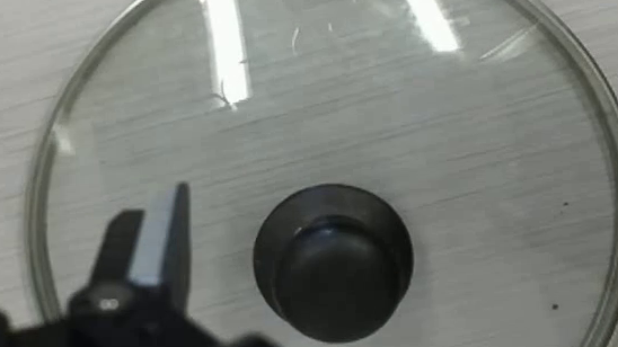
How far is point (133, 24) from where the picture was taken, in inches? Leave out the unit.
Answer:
12.8
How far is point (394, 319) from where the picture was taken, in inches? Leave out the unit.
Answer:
14.2
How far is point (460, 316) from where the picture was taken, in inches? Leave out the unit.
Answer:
14.2
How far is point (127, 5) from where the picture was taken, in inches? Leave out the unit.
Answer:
12.7
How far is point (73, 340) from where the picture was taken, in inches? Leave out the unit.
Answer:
4.4
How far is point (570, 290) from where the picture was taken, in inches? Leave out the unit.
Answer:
14.1
